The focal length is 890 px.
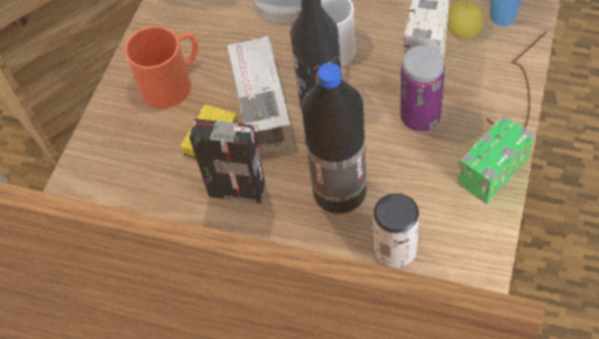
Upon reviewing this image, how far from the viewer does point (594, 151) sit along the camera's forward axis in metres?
2.426

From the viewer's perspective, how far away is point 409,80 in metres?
1.383

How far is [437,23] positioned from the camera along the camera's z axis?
1.422m

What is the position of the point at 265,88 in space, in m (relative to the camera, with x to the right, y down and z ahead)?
(-0.056, -0.135, 1.480)

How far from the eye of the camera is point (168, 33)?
4.954 ft

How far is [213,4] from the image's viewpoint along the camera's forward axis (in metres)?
1.677

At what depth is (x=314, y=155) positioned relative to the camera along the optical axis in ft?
4.262

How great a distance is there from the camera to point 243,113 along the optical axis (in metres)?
1.457

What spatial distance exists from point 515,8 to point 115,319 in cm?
90.9

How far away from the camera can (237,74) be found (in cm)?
149.9

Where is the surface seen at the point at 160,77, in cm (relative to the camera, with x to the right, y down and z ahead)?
(-22.8, -15.2, 148.7)

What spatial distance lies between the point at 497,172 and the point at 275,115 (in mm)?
369

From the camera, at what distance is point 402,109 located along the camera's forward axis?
146.6 centimetres

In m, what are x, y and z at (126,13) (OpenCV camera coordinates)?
(-0.463, -0.418, 2.427)
